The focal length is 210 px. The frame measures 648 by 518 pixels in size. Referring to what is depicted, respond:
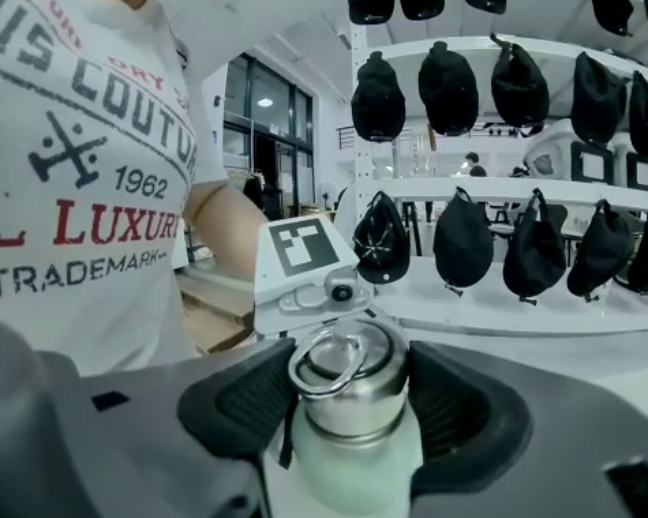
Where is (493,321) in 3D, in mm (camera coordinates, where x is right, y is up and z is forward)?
(467, -188, 460)

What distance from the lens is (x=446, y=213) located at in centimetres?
41.9

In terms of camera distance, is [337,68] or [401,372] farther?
[337,68]

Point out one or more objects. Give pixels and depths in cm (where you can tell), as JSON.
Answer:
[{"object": "lid", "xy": [348, 389], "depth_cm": 7.7}, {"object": "ring", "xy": [324, 361]}]

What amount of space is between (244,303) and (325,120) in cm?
611.6

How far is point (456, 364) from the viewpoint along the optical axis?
0.065 meters

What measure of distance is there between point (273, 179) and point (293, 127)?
69.32 inches

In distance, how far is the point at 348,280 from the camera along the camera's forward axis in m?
0.164

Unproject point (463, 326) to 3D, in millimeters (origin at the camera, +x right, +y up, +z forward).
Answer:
(386, -201, 497)

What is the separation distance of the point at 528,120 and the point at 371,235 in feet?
1.703

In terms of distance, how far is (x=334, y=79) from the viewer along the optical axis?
14.993 ft

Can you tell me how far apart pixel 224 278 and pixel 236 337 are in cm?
106.6

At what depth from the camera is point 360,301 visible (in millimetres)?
172

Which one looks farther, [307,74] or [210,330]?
[307,74]

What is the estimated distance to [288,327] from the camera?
164 millimetres

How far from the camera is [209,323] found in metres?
1.676

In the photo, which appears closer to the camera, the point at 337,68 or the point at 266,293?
the point at 266,293

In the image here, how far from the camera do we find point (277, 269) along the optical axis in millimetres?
162
